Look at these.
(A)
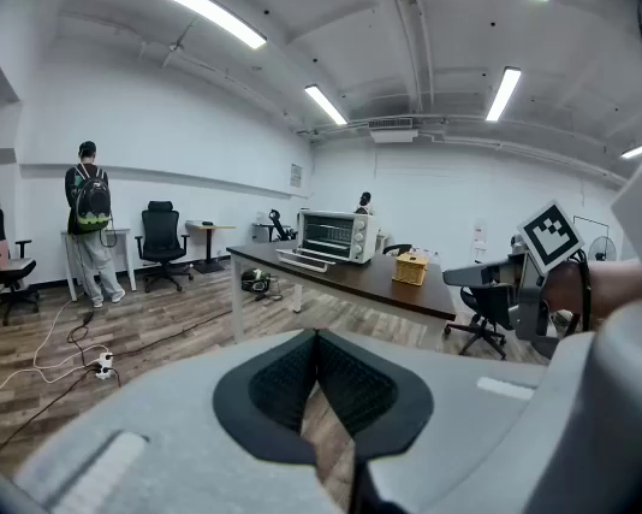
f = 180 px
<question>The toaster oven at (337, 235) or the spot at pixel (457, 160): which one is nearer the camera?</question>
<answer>the toaster oven at (337, 235)</answer>
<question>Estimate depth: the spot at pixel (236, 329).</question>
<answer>Depth: 122 cm.</answer>
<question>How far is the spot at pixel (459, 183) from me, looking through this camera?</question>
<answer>318 cm from the camera.</answer>
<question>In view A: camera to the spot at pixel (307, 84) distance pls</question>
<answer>I'd estimate 242 cm.</answer>
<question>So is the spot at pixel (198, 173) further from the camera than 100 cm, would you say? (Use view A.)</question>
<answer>Yes.</answer>
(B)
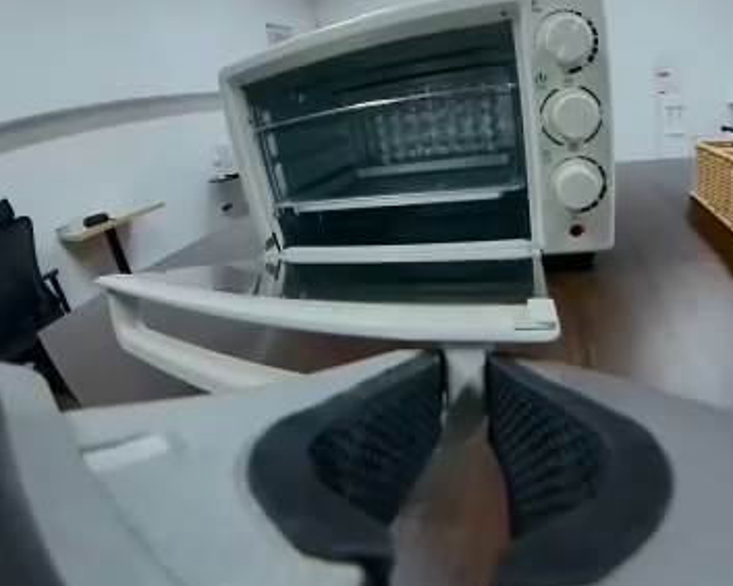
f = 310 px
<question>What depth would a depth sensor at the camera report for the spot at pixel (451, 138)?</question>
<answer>Roughly 46 cm from the viewpoint.</answer>
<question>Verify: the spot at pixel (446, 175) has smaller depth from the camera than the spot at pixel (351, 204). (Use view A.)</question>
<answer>Yes.</answer>
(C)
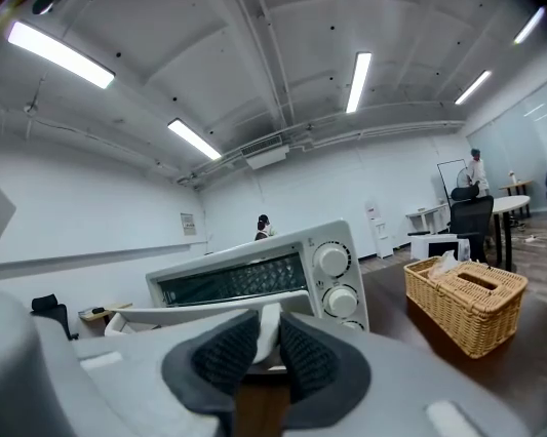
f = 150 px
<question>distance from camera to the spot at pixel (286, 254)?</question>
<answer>23 cm.</answer>
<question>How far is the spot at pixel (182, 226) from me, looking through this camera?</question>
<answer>Close to 330 cm.</answer>
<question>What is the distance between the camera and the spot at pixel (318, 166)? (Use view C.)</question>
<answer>I'd estimate 373 cm.</answer>
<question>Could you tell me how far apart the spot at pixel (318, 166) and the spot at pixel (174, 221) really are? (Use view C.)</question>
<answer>Estimated: 361 cm.</answer>
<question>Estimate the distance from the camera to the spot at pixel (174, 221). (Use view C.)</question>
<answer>Roughly 311 cm.</answer>
